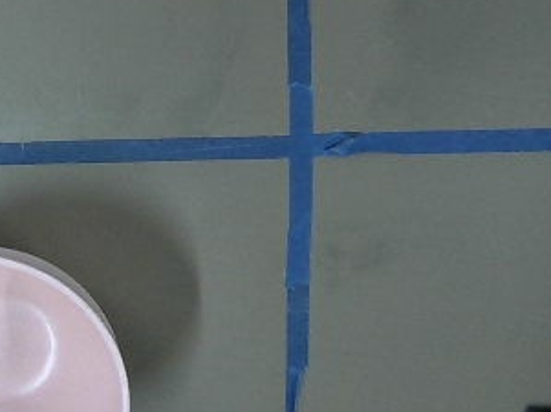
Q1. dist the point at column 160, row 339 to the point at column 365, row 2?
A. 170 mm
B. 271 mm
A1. A

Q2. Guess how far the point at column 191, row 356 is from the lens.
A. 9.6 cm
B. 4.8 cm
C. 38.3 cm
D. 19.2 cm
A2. C

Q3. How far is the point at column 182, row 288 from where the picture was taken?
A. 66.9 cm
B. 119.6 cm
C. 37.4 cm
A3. C

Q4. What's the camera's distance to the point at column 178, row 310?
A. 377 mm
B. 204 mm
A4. A

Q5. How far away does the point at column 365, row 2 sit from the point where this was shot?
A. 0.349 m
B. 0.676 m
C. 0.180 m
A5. A

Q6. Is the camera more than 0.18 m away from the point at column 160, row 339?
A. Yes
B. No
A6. A

